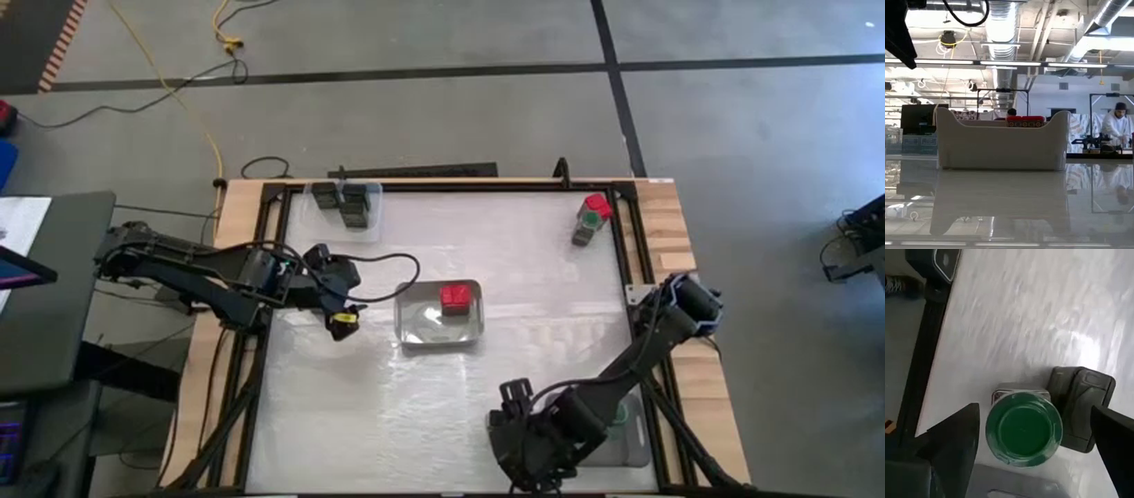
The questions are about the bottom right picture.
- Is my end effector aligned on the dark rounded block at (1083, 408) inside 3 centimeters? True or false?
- False.
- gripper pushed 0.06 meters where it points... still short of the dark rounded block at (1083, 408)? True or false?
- False.
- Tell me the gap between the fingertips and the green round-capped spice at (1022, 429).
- 1.3 centimeters.
